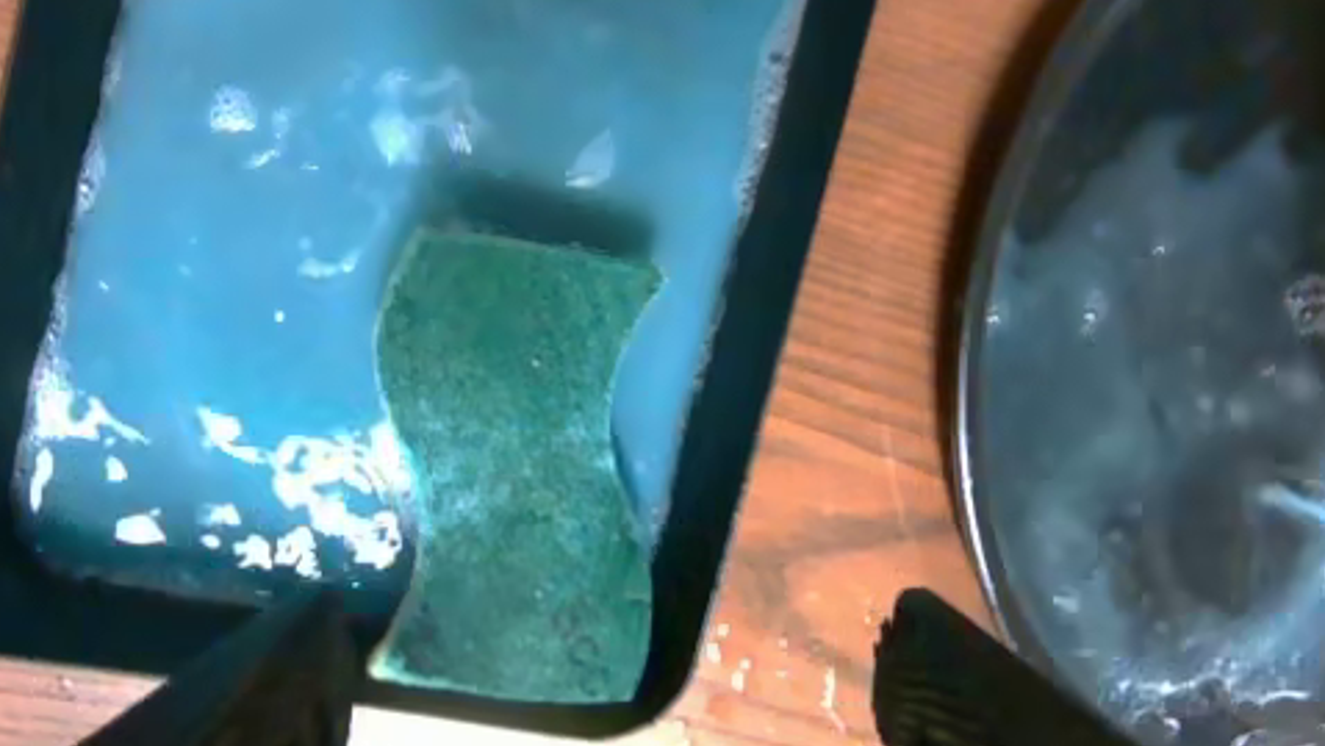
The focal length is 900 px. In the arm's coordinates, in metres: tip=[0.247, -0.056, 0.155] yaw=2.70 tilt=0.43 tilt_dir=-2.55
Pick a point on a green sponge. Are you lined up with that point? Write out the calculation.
Green sponge: at (519, 453)
Spot straight below the gripper: (491, 399)
Offset right in the picture: about 0.008 m
Offset up in the picture: about -0.014 m
Picture right, in the arm's axes = (cos(yaw), sin(yaw)) = (cos(2.70), sin(2.70)) = (-0.904, 0.427)
Picture up, in the arm's axes = (-sin(yaw), cos(yaw)) = (-0.427, -0.904)
Move = offset right * picture right + offset up * picture up = 0.008 * (-0.904, 0.427) + (-0.014) * (-0.427, -0.904) = (-0.001, 0.016) m
Goal = tip + move = (0.247, -0.056) + (-0.001, 0.016) = (0.246, -0.040) m
Length of the move = sqrt((-0.001)^2 + 0.016^2) = 0.016 m
Lined up (within 0.02 m)? 0.016 < 0.02, so yes
